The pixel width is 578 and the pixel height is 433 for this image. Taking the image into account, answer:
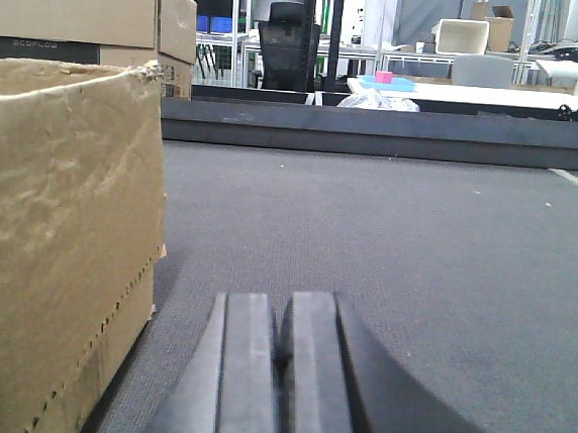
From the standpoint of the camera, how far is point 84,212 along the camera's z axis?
0.739ft

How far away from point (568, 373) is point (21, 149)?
387 mm

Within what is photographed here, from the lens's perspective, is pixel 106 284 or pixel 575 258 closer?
pixel 106 284

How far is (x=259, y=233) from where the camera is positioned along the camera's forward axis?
58.5 cm

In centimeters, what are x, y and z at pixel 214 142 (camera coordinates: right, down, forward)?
(-15.6, -15.5, 103.8)

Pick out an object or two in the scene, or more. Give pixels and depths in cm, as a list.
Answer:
- dented carton (58, 230): 17.5 cm

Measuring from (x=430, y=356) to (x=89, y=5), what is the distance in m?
0.78

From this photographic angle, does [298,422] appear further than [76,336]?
No

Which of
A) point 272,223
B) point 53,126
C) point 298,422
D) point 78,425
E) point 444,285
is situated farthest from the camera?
point 272,223

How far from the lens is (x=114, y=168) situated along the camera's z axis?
0.31 m

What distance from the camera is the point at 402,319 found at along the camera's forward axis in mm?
447

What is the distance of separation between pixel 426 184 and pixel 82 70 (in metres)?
0.56

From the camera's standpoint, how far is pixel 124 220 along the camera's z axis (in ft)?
1.08

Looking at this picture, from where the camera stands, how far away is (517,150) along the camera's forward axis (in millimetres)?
994

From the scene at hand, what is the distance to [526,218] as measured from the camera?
0.69 m

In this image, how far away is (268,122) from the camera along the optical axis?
100.2 centimetres

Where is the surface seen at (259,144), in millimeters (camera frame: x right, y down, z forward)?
(-61, -147, 1011)

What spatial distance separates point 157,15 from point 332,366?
921 millimetres
